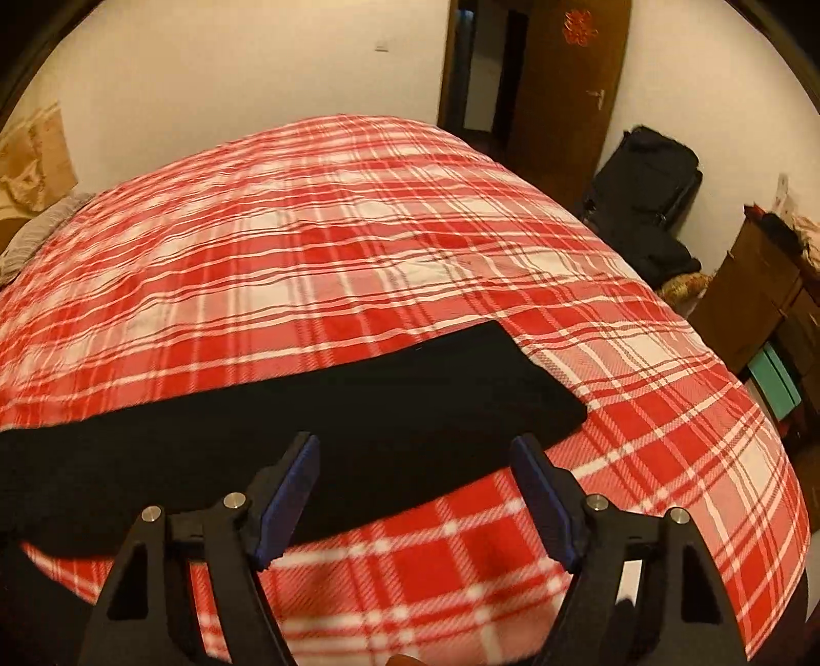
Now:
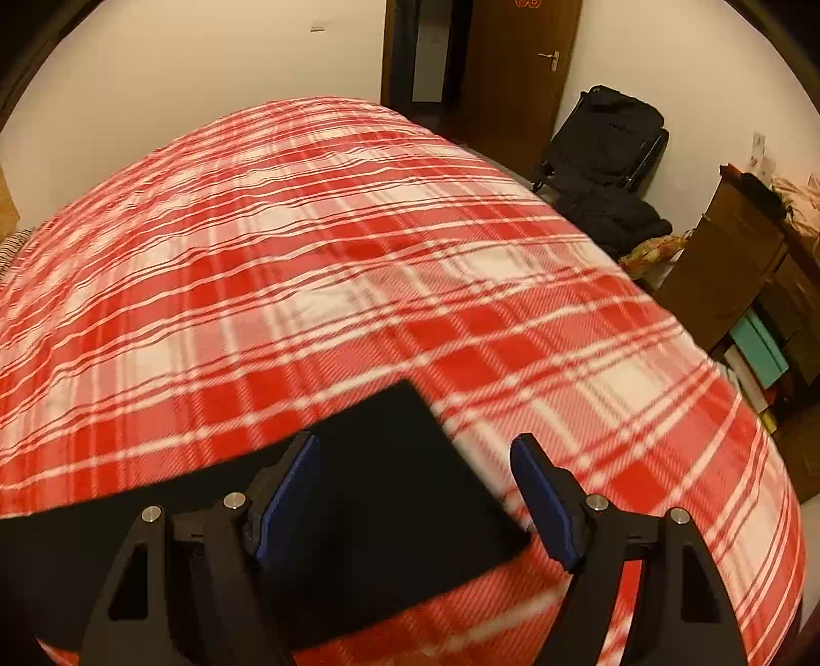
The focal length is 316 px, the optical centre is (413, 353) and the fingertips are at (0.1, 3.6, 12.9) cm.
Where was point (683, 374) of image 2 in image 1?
[690, 354]
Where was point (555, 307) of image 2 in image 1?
[593, 295]
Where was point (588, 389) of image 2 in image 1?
[617, 345]
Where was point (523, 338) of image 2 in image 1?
[571, 309]
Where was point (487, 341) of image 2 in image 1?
[546, 308]
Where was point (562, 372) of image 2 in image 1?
[599, 332]
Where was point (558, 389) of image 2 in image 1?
[597, 340]
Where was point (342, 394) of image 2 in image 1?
[445, 328]
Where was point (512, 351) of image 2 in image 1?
[564, 315]
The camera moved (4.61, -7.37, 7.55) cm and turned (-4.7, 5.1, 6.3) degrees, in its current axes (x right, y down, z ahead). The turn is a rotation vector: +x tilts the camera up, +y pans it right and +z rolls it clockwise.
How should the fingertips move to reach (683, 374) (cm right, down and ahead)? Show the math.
Match in image 1: (690, 354)
Lens distortion: too large to triangulate
Estimated depth ≈ 20.8 cm
Right of the camera ≈ 24.6 cm
Down from the camera ≈ 2.0 cm
Offset = (right, down, depth) − fingertips = (24.6, 2.0, 20.8) − (0.1, 3.6, 12.9) = (24.5, -1.6, 7.9) cm
If I closed now, would that point be between the fingertips? no
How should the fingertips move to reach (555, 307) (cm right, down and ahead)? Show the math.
Match in image 1: (593, 295)
Lens distortion: too large to triangulate
Estimated depth ≈ 25.3 cm
Right of the camera ≈ 12.4 cm
Down from the camera ≈ -4.0 cm
Offset = (right, down, depth) − fingertips = (12.4, -4.0, 25.3) − (0.1, 3.6, 12.9) = (12.3, -7.6, 12.4) cm
If I closed now, would that point be between the fingertips? no
